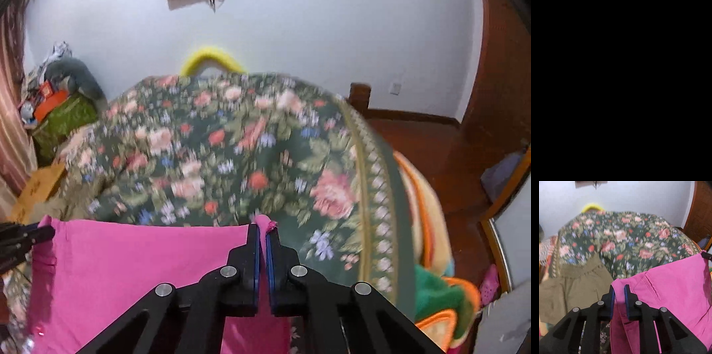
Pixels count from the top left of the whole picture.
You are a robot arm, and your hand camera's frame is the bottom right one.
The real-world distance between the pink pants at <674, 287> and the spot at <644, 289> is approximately 71 millimeters.
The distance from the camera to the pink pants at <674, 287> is 143 millimeters.
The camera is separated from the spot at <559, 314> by 159 millimeters.
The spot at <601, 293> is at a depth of 197 millimeters.
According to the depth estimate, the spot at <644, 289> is 134 millimeters from the camera.
